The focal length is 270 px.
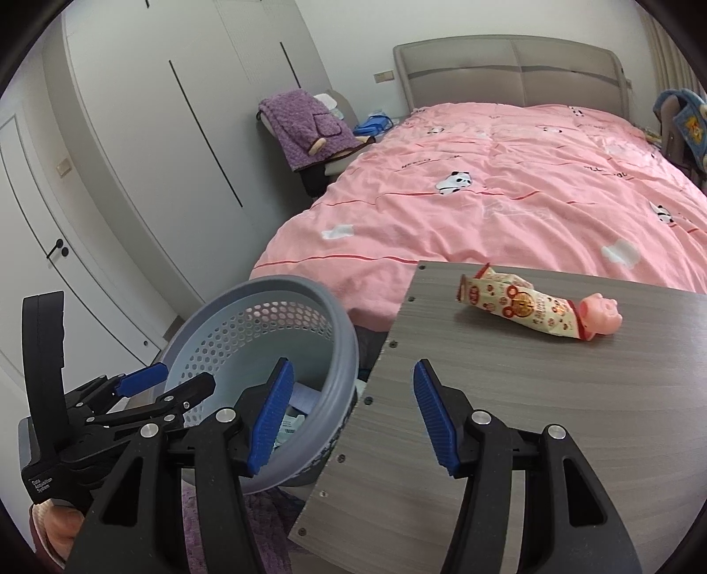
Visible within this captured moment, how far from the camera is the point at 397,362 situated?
232 mm

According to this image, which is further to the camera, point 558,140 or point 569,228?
point 558,140

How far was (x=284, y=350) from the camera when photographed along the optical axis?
41.2cm

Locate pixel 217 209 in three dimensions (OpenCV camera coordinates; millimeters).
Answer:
(-696, -438, 1211)

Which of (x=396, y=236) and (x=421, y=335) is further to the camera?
(x=396, y=236)

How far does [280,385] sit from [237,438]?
0.03 m

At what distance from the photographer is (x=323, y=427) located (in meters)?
0.19

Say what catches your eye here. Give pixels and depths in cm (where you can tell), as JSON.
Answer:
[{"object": "pink quilt", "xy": [486, 194], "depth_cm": 51.0}, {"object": "snack wrapper", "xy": [525, 309], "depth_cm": 19.4}, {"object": "worktop", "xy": [507, 419]}]

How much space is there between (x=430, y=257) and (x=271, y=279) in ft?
0.87

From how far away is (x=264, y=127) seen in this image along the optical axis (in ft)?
4.53

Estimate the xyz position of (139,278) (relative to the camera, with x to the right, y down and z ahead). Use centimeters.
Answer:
(-132.8, -10.6, 129.5)

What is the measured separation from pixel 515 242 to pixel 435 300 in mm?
240

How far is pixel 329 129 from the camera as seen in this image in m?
1.28

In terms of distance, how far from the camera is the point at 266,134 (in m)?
1.40

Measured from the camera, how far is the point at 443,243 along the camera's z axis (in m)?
0.45

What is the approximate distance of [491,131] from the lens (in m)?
0.90

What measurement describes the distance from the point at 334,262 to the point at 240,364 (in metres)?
0.24

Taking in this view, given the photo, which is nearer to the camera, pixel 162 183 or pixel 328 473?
pixel 328 473
